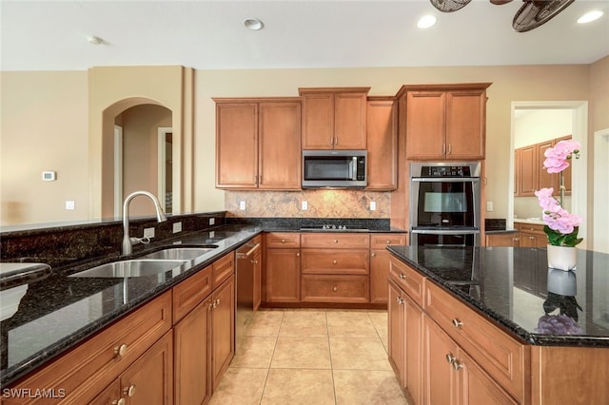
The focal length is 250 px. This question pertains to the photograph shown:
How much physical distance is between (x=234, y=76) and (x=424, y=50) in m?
2.45

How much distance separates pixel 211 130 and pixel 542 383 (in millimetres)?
3774

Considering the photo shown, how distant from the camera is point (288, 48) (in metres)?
3.00

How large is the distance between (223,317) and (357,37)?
3.02 m

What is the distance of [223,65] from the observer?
3.40 m

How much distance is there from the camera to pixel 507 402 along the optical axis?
2.33ft

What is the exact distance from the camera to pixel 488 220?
3.34 m

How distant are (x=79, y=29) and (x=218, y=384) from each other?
12.4ft

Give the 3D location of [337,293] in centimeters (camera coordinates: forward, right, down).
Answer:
(292, 38, 105)

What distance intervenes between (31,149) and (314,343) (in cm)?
460

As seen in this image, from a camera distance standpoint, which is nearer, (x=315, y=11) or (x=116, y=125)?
(x=315, y=11)

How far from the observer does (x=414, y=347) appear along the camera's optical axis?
1.36m

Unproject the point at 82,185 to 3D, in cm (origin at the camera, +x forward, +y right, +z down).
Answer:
(358, -314, -24)

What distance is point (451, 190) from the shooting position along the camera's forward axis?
2.79 meters

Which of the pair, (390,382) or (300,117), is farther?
(300,117)

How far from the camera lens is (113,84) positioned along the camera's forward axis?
3467 mm

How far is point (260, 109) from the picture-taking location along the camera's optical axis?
3.18 meters

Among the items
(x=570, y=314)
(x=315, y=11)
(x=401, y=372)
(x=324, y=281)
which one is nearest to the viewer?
(x=570, y=314)

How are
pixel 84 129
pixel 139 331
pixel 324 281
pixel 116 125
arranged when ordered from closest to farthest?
pixel 139 331 < pixel 324 281 < pixel 84 129 < pixel 116 125

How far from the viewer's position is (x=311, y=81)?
345 centimetres

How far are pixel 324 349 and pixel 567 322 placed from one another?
184 centimetres

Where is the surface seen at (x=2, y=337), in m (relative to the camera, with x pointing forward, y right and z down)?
(0.58, -0.69, 0.31)

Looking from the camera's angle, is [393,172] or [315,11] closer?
[315,11]
